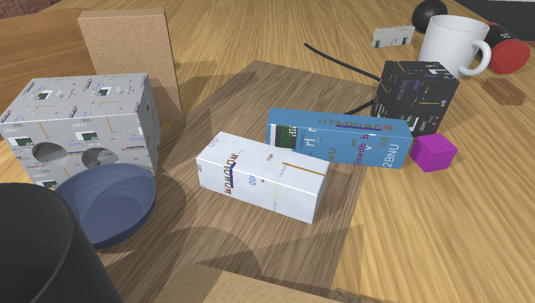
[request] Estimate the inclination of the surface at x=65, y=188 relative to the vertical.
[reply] About 13 deg.
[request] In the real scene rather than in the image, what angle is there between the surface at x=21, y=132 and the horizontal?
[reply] About 90 deg.
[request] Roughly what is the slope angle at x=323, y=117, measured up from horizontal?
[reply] About 0 deg.
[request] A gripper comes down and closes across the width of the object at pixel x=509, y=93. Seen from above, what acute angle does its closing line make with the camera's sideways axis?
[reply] About 1 deg.
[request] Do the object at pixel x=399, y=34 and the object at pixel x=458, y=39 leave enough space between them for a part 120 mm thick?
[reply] No.
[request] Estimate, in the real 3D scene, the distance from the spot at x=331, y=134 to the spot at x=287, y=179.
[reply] About 81 mm.
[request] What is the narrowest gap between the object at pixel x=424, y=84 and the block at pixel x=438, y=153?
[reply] About 27 mm.
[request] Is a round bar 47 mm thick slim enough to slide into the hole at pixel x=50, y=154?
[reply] No.
